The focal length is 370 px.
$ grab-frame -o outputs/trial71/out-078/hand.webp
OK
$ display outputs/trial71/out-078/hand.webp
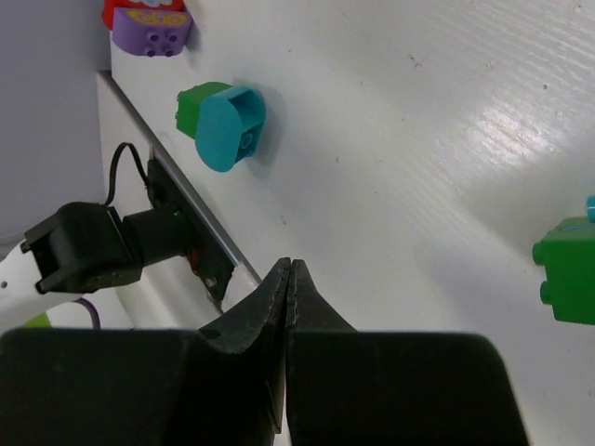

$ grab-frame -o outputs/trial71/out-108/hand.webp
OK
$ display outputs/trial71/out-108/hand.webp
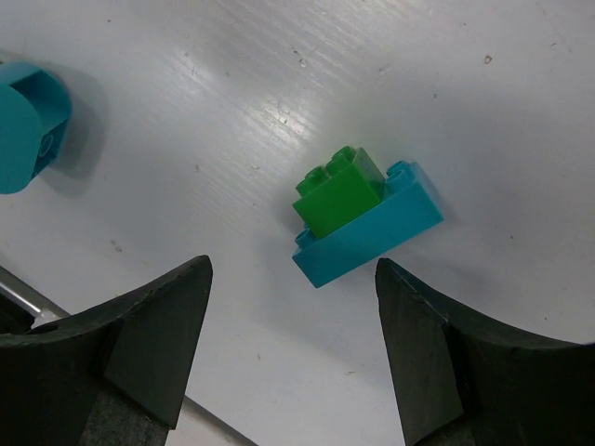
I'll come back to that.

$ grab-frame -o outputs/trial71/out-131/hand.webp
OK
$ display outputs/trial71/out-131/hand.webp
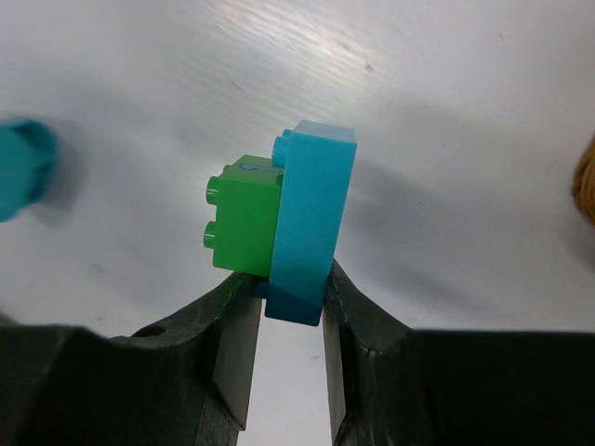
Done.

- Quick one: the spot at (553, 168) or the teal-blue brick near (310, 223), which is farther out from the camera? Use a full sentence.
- Looking at the teal-blue brick near (310, 223) and the spot at (553, 168), the one further back is the spot at (553, 168).
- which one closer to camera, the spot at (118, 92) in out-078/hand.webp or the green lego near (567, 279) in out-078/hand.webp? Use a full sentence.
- The spot at (118, 92) in out-078/hand.webp and the green lego near (567, 279) in out-078/hand.webp differ in depth, and the closer of them is the green lego near (567, 279) in out-078/hand.webp.
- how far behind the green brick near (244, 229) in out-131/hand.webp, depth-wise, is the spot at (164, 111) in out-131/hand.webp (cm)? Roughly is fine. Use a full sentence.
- The difference in camera distance, the spot at (164, 111) in out-131/hand.webp minus the green brick near (244, 229) in out-131/hand.webp, is 11 cm.
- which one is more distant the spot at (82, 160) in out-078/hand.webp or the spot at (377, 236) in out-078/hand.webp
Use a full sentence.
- Of the spot at (82, 160) in out-078/hand.webp and the spot at (377, 236) in out-078/hand.webp, the more remote from the camera is the spot at (82, 160) in out-078/hand.webp.
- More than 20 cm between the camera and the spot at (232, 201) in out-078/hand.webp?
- yes
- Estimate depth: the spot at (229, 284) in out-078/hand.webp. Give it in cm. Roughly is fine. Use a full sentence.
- Along the camera's viewing axis, the spot at (229, 284) in out-078/hand.webp is 40 cm out.
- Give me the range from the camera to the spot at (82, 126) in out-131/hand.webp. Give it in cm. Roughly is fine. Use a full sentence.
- The spot at (82, 126) in out-131/hand.webp appears at a camera distance of 24 cm.
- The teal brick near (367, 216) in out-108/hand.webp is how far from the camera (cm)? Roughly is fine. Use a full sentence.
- The depth at the teal brick near (367, 216) in out-108/hand.webp is 15 cm.
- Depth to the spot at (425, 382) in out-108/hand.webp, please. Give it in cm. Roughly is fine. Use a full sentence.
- Judging by eye, the spot at (425, 382) in out-108/hand.webp is 9 cm from the camera.
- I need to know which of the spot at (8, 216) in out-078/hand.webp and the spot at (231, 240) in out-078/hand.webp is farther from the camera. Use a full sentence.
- Of the spot at (8, 216) in out-078/hand.webp and the spot at (231, 240) in out-078/hand.webp, the more distant from the viewpoint is the spot at (8, 216) in out-078/hand.webp.
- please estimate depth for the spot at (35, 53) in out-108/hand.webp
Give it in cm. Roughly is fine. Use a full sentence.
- The image puts the spot at (35, 53) in out-108/hand.webp at a depth of 19 cm.
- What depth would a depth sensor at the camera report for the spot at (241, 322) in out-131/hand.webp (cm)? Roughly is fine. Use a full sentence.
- The spot at (241, 322) in out-131/hand.webp sits 10 cm from the camera.
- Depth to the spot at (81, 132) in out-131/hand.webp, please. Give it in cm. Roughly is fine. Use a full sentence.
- Measured from the camera, the spot at (81, 132) in out-131/hand.webp is 24 cm away.
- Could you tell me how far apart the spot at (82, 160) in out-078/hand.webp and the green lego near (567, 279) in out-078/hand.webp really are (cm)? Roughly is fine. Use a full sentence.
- Going straight from the spot at (82, 160) in out-078/hand.webp to the green lego near (567, 279) in out-078/hand.webp covers 71 cm.
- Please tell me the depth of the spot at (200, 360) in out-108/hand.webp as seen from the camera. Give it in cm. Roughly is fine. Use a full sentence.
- The spot at (200, 360) in out-108/hand.webp sits 25 cm from the camera.
